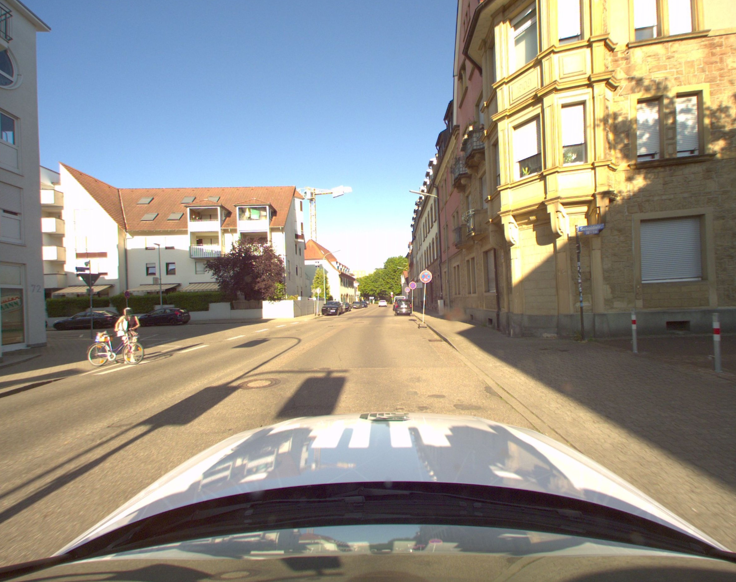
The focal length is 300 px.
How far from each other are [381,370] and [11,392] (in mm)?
8773

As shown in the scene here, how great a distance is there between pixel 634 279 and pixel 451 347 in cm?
556

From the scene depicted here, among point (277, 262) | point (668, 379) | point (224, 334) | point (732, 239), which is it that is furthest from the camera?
point (277, 262)

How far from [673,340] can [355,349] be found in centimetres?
880

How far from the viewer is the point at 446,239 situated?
20965 millimetres

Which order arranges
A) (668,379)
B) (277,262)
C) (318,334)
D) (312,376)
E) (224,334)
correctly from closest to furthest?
1. (668,379)
2. (312,376)
3. (318,334)
4. (224,334)
5. (277,262)

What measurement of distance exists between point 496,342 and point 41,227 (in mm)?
18874

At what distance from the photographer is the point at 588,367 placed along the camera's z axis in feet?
19.4

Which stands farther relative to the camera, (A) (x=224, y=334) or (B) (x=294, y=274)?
(B) (x=294, y=274)

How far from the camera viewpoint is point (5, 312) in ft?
30.3

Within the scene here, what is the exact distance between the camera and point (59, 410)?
593 cm

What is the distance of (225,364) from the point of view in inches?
355

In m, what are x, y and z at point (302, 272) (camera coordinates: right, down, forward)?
(-9.16, -2.49, 42.66)

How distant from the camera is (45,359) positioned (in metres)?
11.8

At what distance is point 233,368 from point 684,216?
13270 millimetres

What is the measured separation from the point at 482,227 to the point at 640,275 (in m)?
5.53

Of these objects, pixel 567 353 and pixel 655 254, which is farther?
pixel 655 254

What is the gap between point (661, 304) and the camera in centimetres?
824

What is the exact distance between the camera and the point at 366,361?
807 centimetres

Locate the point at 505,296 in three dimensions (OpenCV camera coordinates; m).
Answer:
(5.01, 0.21, 10.78)

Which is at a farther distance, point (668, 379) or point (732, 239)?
point (732, 239)

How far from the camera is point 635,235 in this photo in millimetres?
8414

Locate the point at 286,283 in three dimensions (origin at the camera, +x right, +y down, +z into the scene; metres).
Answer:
(-8.77, -0.71, 33.20)
